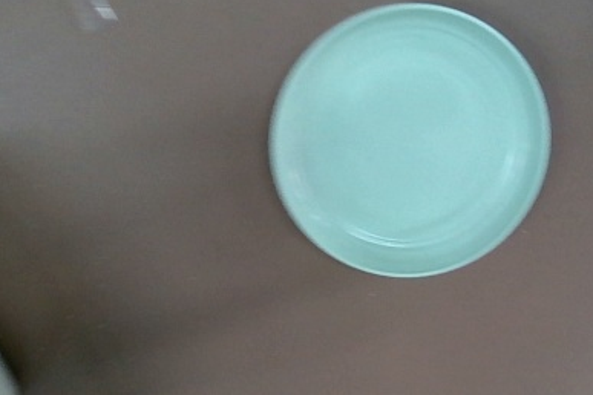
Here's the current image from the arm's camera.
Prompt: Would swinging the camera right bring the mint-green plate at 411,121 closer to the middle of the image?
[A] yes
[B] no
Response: A

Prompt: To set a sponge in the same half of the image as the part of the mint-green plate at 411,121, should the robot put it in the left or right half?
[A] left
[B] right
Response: B

